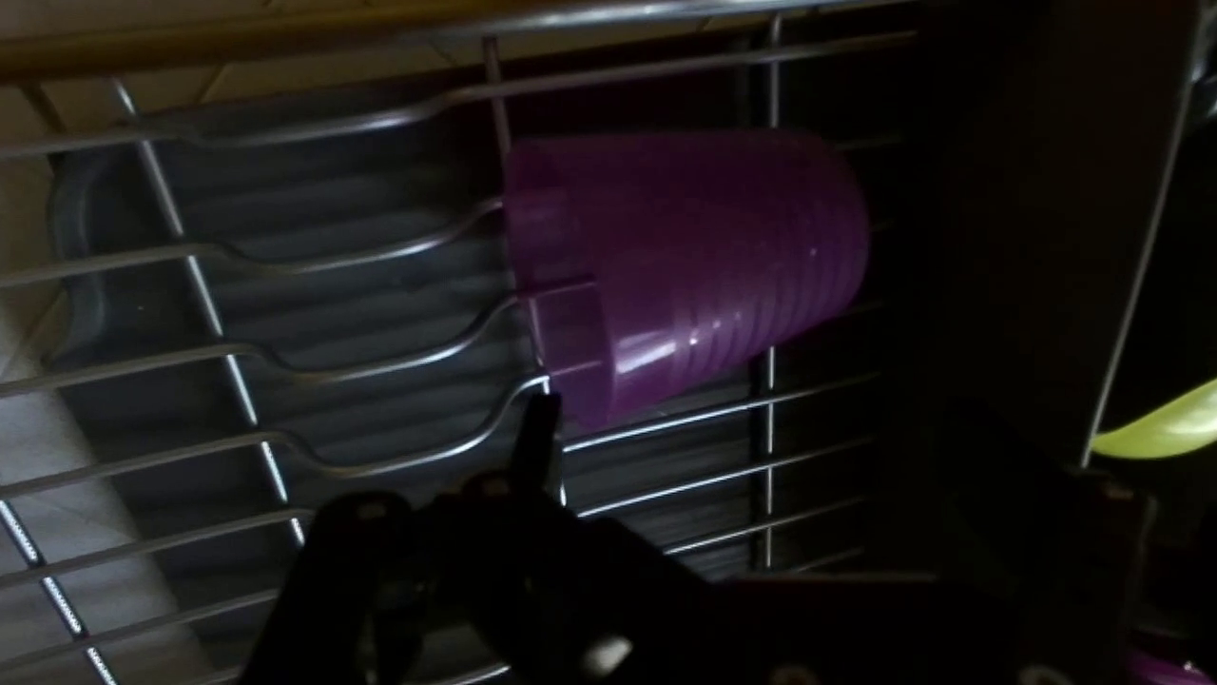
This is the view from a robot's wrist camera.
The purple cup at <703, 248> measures 65 millimetres across.
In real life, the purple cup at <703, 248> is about 101 millimetres long.
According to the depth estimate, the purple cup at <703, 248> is 161 millimetres from the camera.
